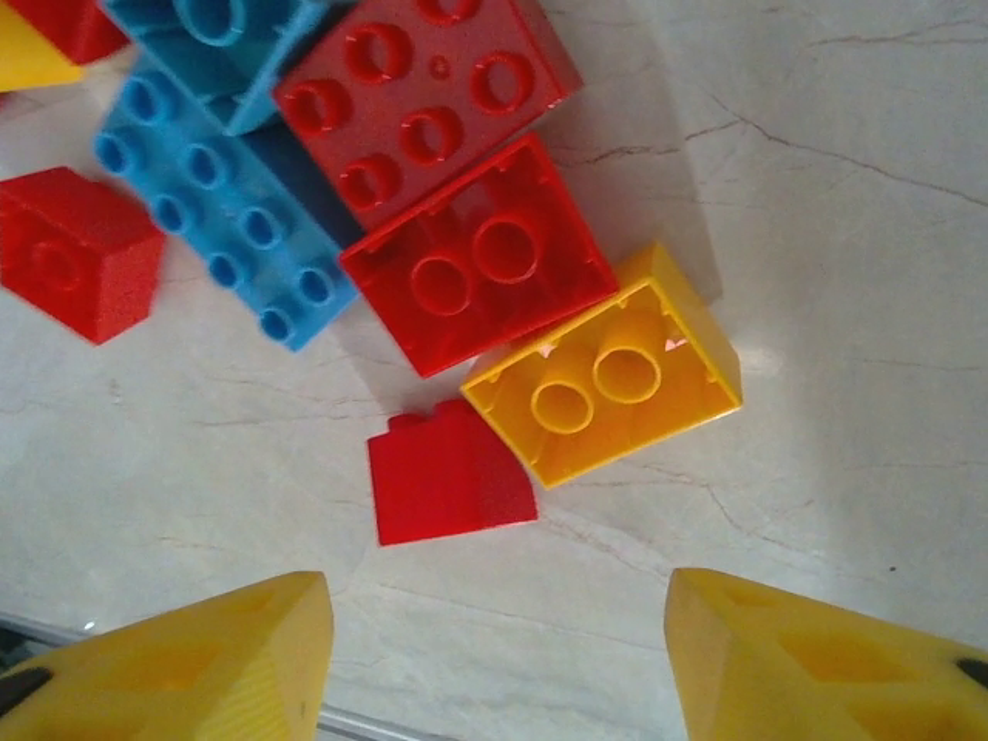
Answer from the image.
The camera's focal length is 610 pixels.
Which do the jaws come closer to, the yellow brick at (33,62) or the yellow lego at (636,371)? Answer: The yellow lego.
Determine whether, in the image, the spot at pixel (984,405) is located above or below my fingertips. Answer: Above.
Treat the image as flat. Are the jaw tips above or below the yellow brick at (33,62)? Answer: Below.
